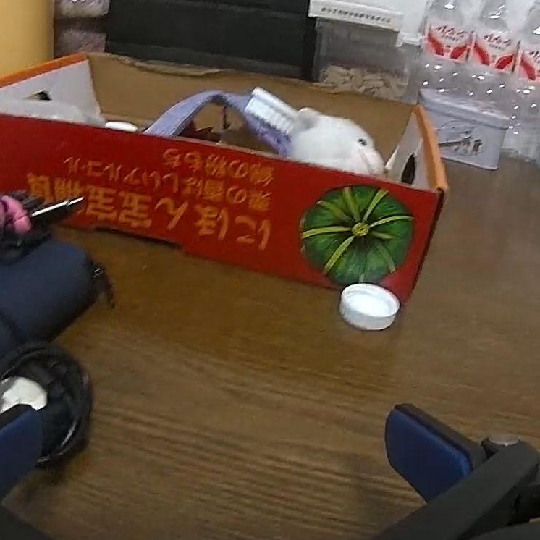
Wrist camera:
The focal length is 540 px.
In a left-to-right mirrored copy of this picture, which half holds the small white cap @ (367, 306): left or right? Left.
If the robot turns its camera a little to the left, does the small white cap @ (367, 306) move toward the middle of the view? No.
